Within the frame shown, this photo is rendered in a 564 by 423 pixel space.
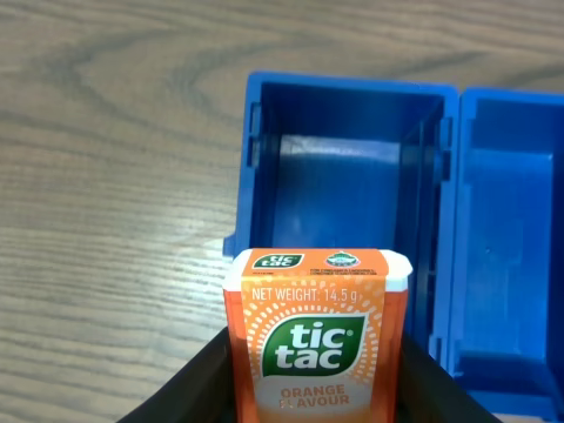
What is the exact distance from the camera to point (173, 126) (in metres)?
0.26

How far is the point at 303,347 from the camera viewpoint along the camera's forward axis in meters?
0.07

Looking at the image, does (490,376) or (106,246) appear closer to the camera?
(490,376)

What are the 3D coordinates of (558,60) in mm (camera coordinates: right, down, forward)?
(190, -104, 247)

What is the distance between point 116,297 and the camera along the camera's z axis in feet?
0.84

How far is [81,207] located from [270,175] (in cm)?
13.6

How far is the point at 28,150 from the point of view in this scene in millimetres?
270

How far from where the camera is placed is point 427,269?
174mm

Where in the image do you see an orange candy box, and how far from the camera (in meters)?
(319,336), 0.073 meters

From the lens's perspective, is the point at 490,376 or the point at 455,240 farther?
the point at 490,376

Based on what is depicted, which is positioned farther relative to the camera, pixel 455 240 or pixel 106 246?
pixel 106 246

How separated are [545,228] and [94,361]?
1.005 ft

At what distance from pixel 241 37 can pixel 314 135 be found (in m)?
0.09

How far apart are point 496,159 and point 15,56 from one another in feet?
1.10

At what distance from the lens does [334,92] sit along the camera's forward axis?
0.584ft

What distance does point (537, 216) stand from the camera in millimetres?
236

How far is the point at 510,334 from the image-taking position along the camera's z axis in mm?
232

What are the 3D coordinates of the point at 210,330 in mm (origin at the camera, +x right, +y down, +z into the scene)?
(-46, 78, 251)
